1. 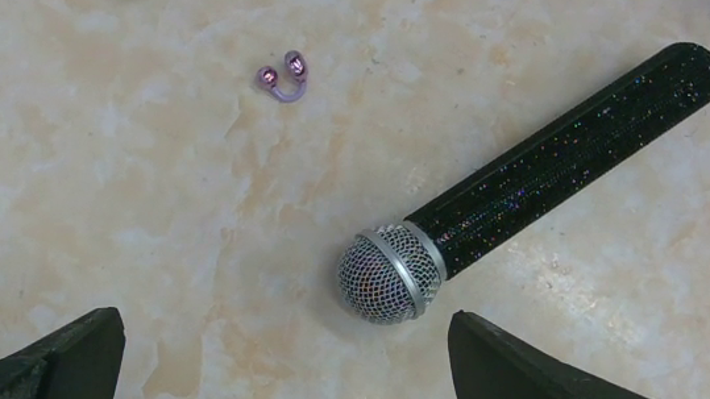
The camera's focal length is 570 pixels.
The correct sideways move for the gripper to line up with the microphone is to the right.
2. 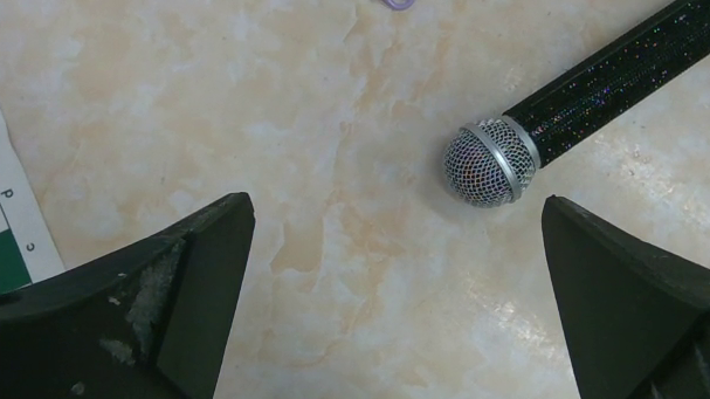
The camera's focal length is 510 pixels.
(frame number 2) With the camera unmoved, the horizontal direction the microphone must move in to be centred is left.
